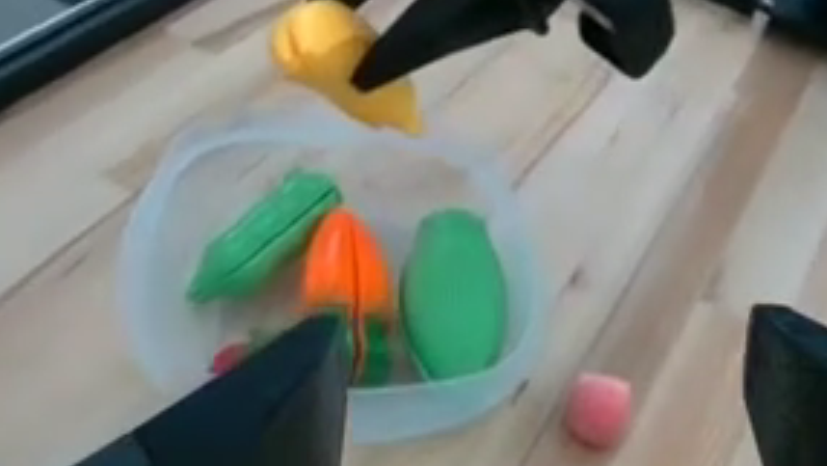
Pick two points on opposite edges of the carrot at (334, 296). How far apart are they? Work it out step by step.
Actual size ≈ 3.7 cm
Edge pixels: (302, 296), (391, 296)
Size in the image = 391 - 302 = 89 px
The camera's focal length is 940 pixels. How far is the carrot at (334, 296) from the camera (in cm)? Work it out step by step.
Depth = focal length · actual size / size in the image = 940 · 3.7 / 89 = 39.1 cm
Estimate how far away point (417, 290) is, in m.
0.396
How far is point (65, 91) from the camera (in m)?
0.515
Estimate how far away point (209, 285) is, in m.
0.405
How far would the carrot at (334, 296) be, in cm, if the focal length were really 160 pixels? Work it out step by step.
Depth = focal length · actual size / size in the image = 160 · 3.7 / 89 = 6.7 cm
